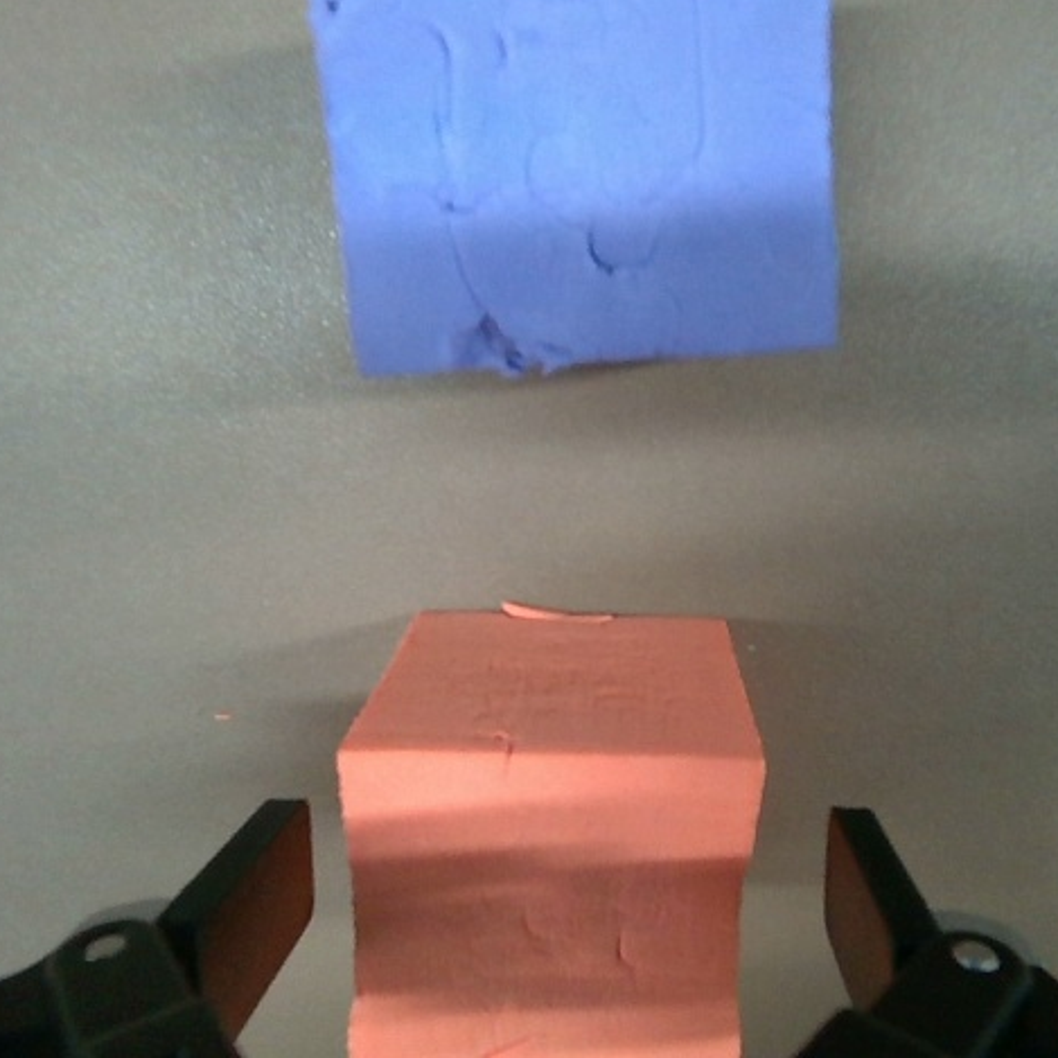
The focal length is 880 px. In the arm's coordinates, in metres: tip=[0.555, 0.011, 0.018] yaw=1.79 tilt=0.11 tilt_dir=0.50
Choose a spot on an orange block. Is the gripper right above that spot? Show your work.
Orange block: pixel (551, 833)
Going straight down, the gripper lands at: (570, 856)
Error right in the image: about 0.000 m
Error up in the image: about 0.027 m
Image right, in the arm's axes = (cos(yaw), sin(yaw)) = (cos(1.79), sin(1.79)) = (-0.217, 0.976)
Image up, in the arm's axes = (-sin(yaw), cos(yaw)) = (-0.976, -0.217)
Move = error right * image right + error up * image up = 0.000 * (-0.217, 0.976) + 0.027 * (-0.976, -0.217) = (-0.026, -0.006) m
Target = tip + move = (0.555, 0.011) + (-0.026, -0.006) = (0.529, 0.005) m
Distance to move = sqrt((-0.026)^2 + (-0.006)^2) = 0.027 m
Lined up (within 0.02 m)? 0.027 >= 0.02, so no
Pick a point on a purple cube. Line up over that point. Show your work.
Purple cube: pixel (574, 168)
Going straight down, the gripper lands at: (570, 856)
Error right in the image: about 0.005 m
Error up in the image: about 0.115 m
Image right, in the arm's axes = (cos(yaw), sin(yaw)) = (cos(1.79), sin(1.79)) = (-0.217, 0.976)
Image up, in the arm's axes = (-sin(yaw), cos(yaw)) = (-0.976, -0.217)
Move = error right * image right + error up * image up = 0.005 * (-0.217, 0.976) + 0.115 * (-0.976, -0.217) = (-0.113, -0.020) m
Target = tip + move = (0.555, 0.011) + (-0.113, -0.020) = (0.442, -0.009) m
Distance to move = sqrt((-0.113)^2 + (-0.020)^2) = 0.115 m
Already lined up (within 0.02 m)? 0.115 >= 0.02, so no
